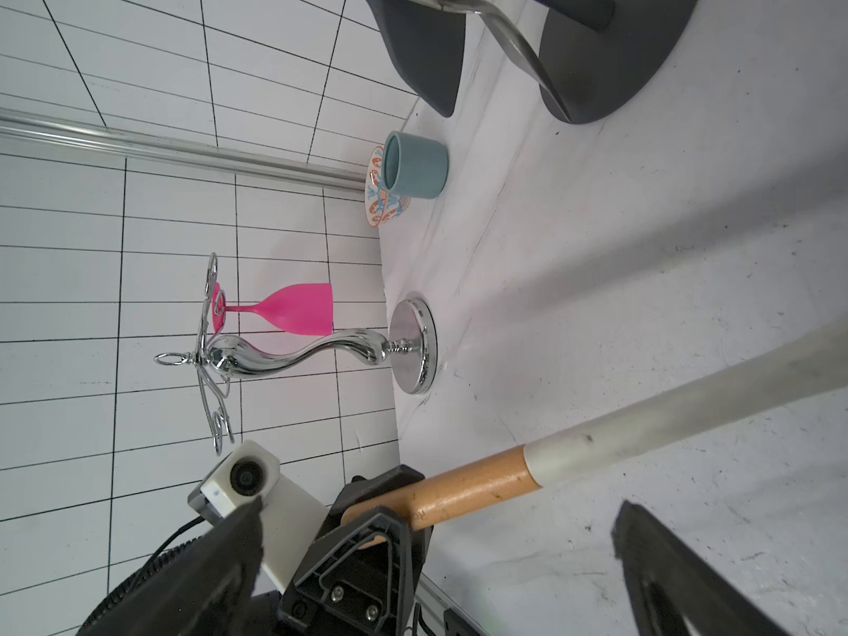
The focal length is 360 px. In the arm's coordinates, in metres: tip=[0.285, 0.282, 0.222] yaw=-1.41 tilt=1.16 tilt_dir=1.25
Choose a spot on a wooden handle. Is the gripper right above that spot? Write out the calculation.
Wooden handle: at (493, 480)
Where the gripper would land: (794, 420)
Error right in the picture ~ -0.045 m
Error up in the picture ~ -0.018 m
Picture right, in the arm's axes = (cos(yaw), sin(yaw)) = (cos(-1.41), sin(-1.41)) = (0.160, -0.987)
Picture up, in the arm's axes = (-sin(yaw), cos(yaw)) = (0.987, 0.160)
Move = error right * picture right + error up * picture up = -0.045 * (0.160, -0.987) + (-0.018) * (0.987, 0.160) = (-0.025, 0.042) m
New position = tip + move = (0.285, 0.282) + (-0.025, 0.042) = (0.260, 0.324) m
Distance to move = sqrt((-0.025)**2 + 0.042**2) = 0.049 m
Lined up (within 0.02 m)? 0.049 >= 0.02, so no
